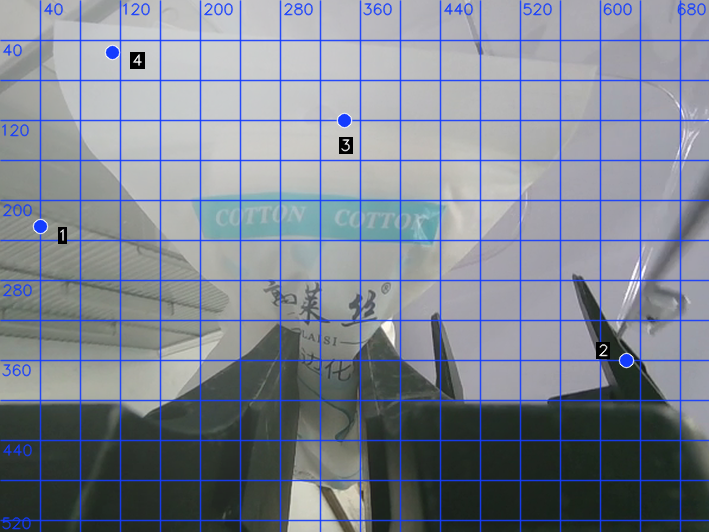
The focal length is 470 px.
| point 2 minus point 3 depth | 14 centimetres |
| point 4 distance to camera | 9 centimetres |
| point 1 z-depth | 17 centimetres |
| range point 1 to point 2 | 27 centimetres |
